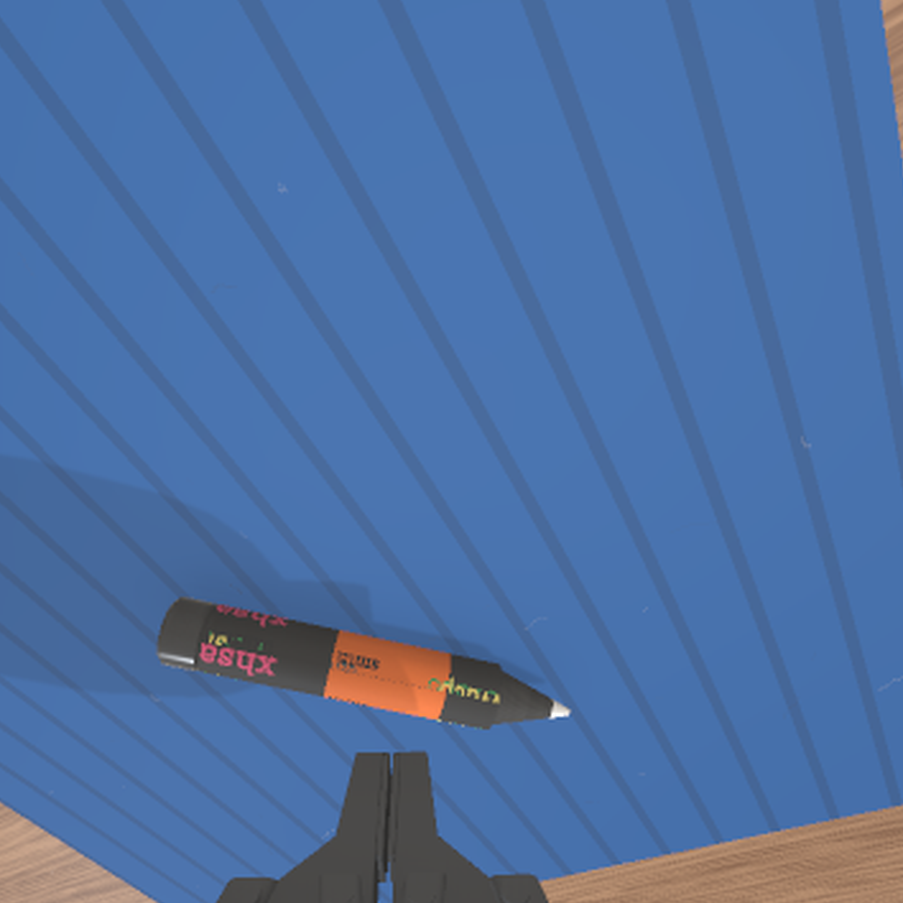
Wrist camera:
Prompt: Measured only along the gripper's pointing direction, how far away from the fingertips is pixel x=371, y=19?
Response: Roughly 3.0 cm.

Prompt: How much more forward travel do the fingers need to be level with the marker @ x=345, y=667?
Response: Roughly 1.4 cm.

